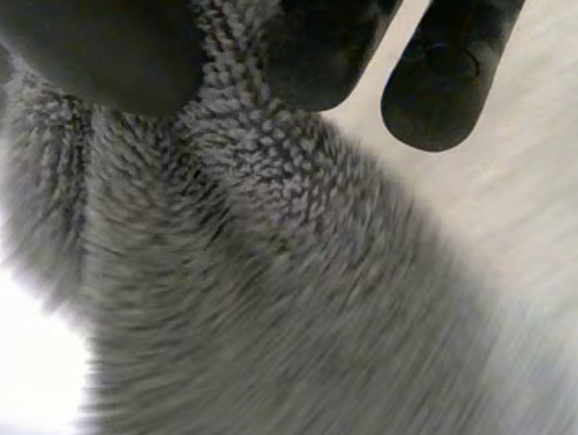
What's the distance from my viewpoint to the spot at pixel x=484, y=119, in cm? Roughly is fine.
62
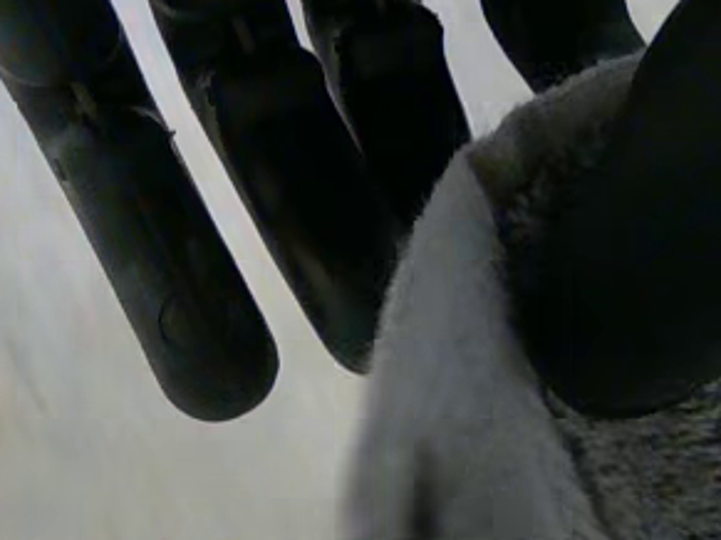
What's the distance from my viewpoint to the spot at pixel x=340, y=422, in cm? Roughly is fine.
58
